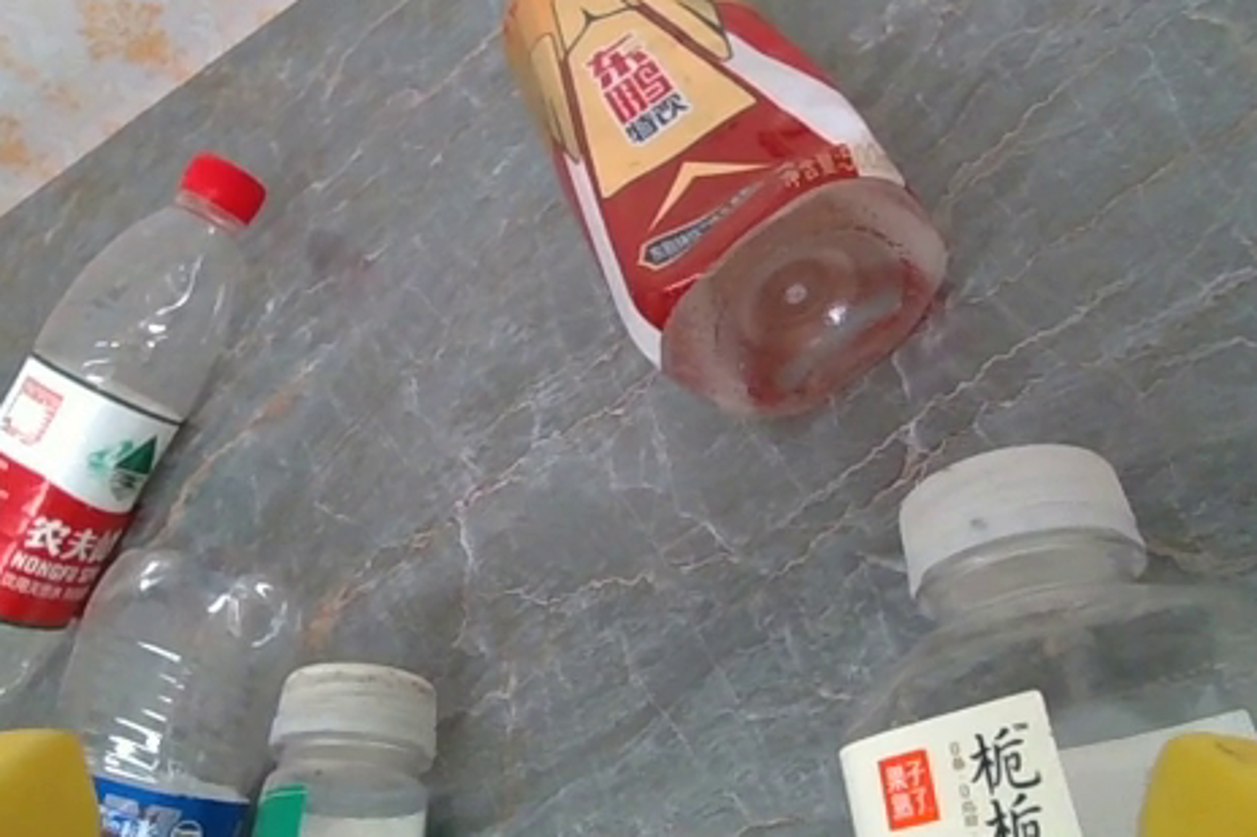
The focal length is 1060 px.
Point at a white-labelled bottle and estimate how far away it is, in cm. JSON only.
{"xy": [17, 548], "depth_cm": 38.1}
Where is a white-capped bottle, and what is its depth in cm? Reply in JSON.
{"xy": [998, 759], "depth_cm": 15.7}
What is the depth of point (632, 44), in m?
0.258
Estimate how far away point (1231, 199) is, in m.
0.220
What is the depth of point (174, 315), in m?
0.411
